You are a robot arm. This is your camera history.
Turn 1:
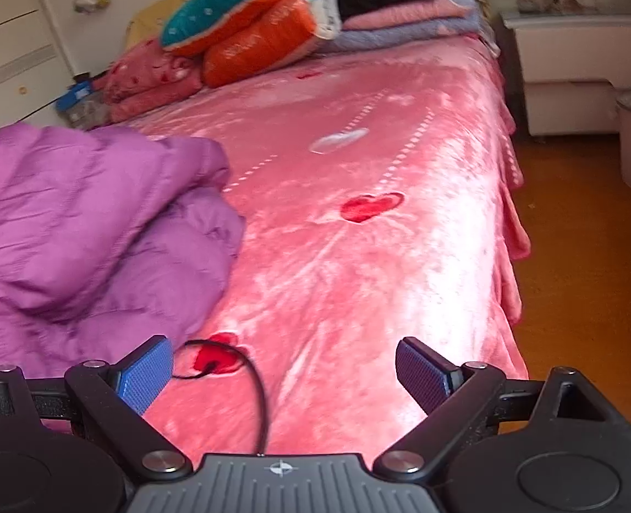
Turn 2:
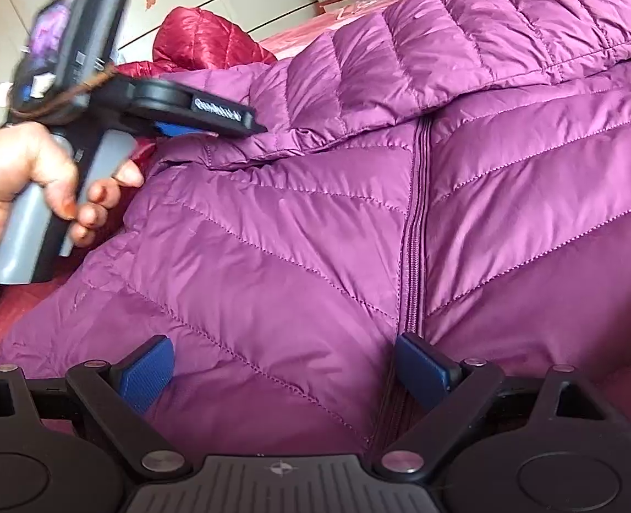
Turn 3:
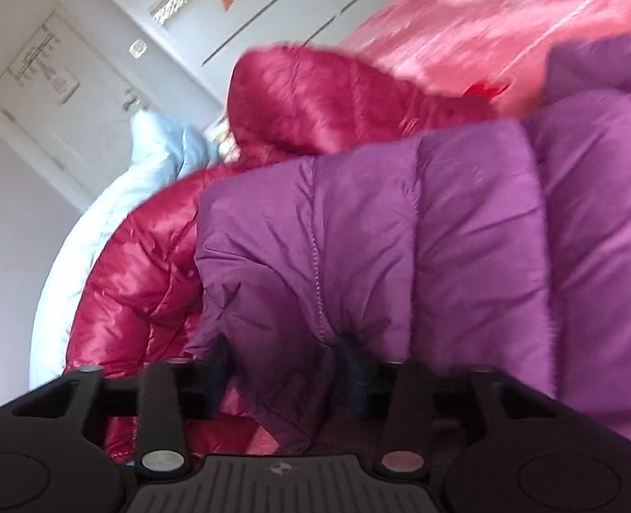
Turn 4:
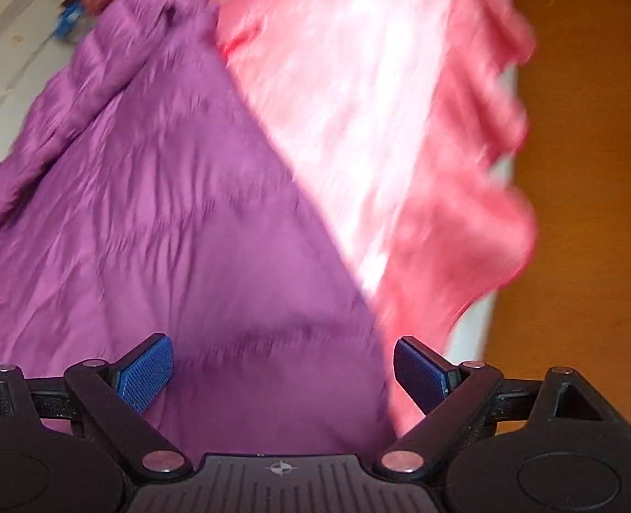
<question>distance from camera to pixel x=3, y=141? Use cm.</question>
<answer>197</answer>
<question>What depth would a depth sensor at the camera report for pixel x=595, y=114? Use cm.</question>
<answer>63</answer>
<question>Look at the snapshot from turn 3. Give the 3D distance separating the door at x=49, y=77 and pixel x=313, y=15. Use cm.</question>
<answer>166</answer>
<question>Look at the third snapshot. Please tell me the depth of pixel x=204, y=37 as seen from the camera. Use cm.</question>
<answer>187</answer>
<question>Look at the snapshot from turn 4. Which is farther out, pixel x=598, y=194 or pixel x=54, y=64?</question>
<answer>pixel x=54, y=64</answer>
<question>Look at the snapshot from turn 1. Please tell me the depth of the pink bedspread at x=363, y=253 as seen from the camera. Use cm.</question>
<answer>31</answer>
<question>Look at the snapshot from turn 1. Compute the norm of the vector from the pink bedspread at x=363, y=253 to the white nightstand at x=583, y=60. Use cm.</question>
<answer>119</answer>
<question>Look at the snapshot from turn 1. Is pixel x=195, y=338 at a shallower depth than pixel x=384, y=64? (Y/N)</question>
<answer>Y</answer>
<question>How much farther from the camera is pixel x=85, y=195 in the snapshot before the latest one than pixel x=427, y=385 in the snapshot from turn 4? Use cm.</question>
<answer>227</answer>
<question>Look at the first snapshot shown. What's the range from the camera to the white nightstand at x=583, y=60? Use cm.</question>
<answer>96</answer>
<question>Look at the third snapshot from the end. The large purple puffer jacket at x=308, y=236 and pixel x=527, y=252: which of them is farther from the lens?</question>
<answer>large purple puffer jacket at x=308, y=236</answer>
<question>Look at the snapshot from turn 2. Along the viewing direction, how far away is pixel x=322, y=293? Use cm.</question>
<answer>17</answer>
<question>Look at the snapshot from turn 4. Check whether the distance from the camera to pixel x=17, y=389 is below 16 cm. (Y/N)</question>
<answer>Y</answer>
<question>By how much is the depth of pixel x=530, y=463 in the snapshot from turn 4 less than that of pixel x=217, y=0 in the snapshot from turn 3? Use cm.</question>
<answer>176</answer>
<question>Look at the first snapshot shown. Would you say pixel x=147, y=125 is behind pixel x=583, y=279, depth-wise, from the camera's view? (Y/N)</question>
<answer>Y</answer>
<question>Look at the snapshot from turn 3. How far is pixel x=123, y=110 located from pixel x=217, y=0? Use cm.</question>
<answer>90</answer>
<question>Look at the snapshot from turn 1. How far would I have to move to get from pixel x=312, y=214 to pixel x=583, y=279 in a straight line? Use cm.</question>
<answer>72</answer>
